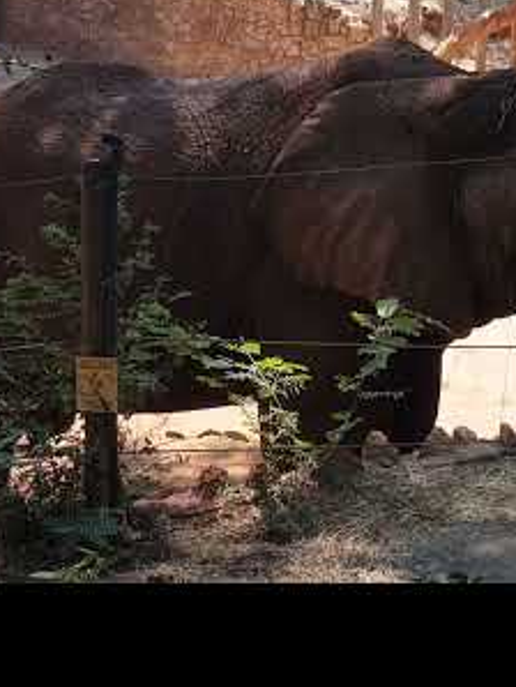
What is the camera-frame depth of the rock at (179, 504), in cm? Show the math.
Opposite edges: (132, 508), (216, 500)
Real size across the view ≈ 32.8 cm
Apparent size = √((216 - 132)² + (508 - 500)²) = 84 px
Focal length ≈ 1520 px
Depth = focal length · real size / apparent size = 1520 · 32.8 / 84 = 593.5 cm
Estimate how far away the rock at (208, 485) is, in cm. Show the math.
Opposite edges: (217, 466), (203, 499)
Real size across the view ≈ 14.6 cm
Apparent size = √((217 - 203)² + (499 - 466)²) = 36 px
Depth = focal length · real size / apparent size = 1520 · 14.6 / 36 = 616.4 cm
